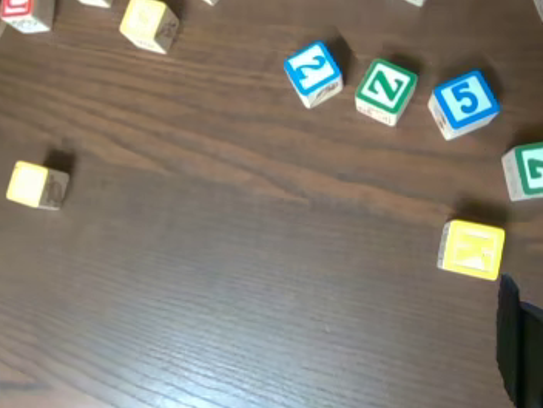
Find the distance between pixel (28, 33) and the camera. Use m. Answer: Roughly 0.416 m from the viewpoint.
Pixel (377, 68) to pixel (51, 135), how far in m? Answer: 0.265 m or so.
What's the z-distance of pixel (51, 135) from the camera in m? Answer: Pixel (51, 135) sits about 0.402 m away.
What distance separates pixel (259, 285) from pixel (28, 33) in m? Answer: Best guess: 0.296 m.
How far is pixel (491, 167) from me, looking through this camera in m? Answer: It's 0.338 m away.
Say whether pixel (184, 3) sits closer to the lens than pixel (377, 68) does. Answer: no
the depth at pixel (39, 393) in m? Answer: Somewhere near 0.382 m.
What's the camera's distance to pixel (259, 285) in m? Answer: That's 0.359 m.
